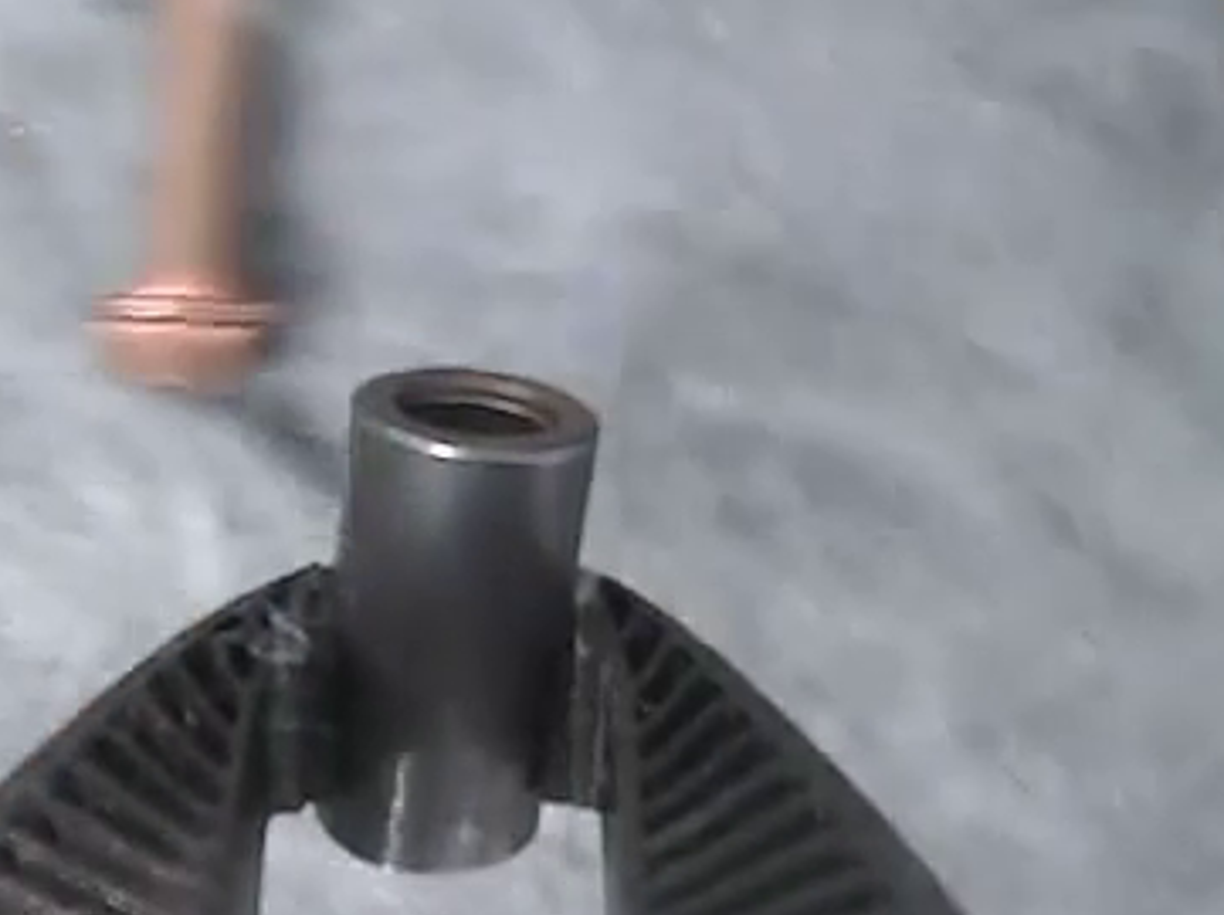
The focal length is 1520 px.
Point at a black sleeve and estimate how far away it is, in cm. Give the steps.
Position in the image: (459, 540)
Edge pixels: (438, 867), (476, 370)
Apparent span = √((476 − 438)² + (867 − 370)²) = 498 px
Actual span ≈ 3.8 cm
Depth = focal length × actual span ÷ apparent span = 1520 × 3.8 ÷ 498 = 11.6 cm
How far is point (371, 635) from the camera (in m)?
0.114
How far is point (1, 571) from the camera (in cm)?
16.6
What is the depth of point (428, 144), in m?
0.163
